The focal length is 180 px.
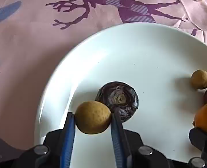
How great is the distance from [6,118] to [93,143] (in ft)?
0.30

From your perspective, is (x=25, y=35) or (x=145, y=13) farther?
(x=145, y=13)

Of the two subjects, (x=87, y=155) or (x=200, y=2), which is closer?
(x=87, y=155)

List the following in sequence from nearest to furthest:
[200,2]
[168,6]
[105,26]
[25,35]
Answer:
[25,35] → [105,26] → [168,6] → [200,2]

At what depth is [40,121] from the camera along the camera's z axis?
13.0 cm

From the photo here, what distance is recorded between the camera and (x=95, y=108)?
0.12m

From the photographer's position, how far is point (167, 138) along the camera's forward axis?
172mm

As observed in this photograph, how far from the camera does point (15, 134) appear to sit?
0.15m

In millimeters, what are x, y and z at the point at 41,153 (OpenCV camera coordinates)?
(-29, 34, 76)

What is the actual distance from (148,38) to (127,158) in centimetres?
16.3

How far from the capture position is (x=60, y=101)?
0.499 ft

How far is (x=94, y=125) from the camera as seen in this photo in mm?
112

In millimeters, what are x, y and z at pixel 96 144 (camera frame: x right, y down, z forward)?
(-6, 56, 158)

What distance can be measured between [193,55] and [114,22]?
119mm

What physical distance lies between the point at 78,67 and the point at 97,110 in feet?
0.22

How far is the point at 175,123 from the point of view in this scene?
180 millimetres

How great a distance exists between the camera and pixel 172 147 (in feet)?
0.55
